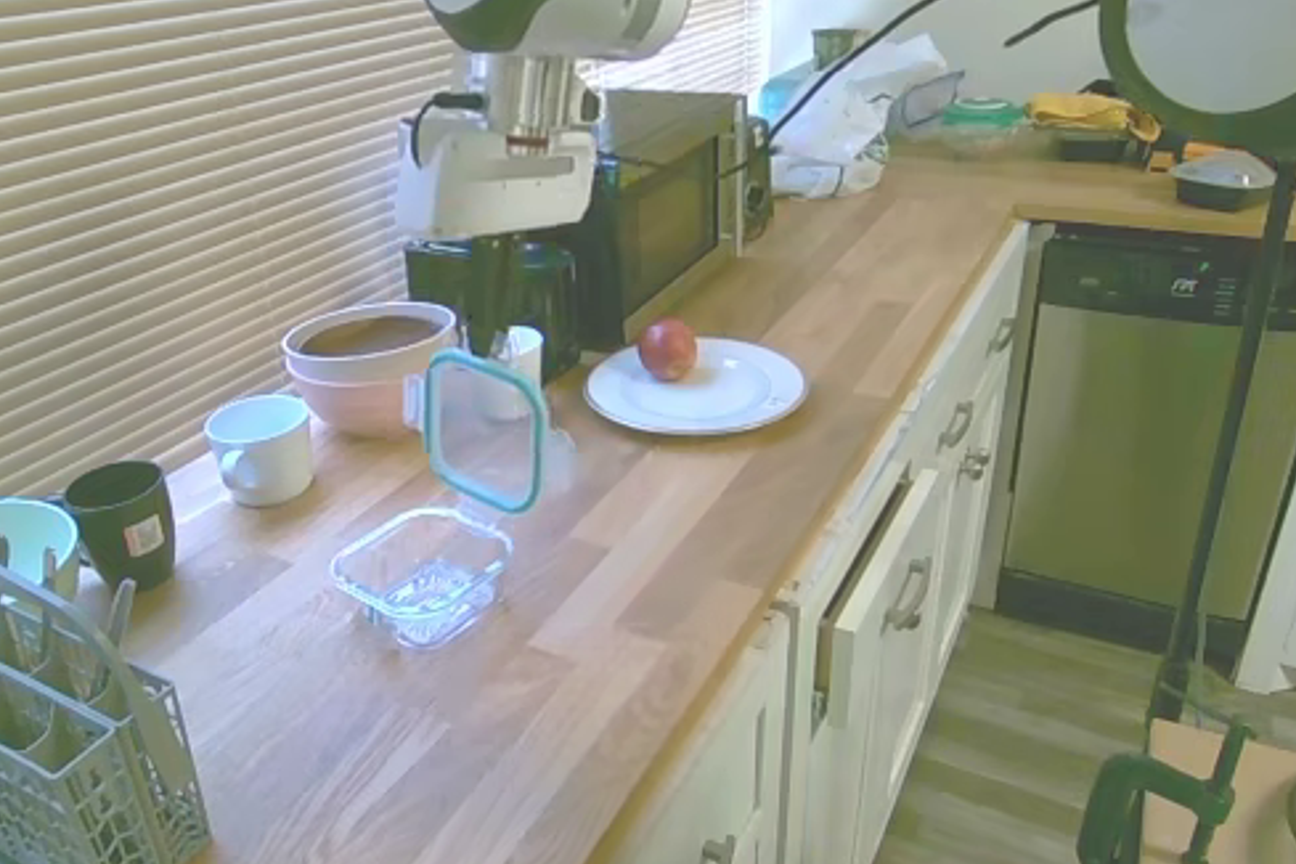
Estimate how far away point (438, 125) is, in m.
0.695
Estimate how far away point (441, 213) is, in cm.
70.0
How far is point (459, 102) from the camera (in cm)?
70.5
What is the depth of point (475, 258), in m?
0.786
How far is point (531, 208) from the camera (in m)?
0.784
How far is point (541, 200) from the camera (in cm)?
79.3
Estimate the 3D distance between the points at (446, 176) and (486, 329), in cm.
14.9
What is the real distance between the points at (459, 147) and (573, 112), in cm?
10.5
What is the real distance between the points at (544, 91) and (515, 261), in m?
0.134
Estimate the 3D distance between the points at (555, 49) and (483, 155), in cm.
11.3
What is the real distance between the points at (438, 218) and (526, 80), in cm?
11.3
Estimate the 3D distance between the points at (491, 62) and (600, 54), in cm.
9.0
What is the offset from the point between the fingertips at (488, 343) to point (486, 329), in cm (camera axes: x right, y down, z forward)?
-0.1, -0.9, -1.3
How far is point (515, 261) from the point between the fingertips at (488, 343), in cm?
6.9
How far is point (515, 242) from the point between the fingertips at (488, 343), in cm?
8.3
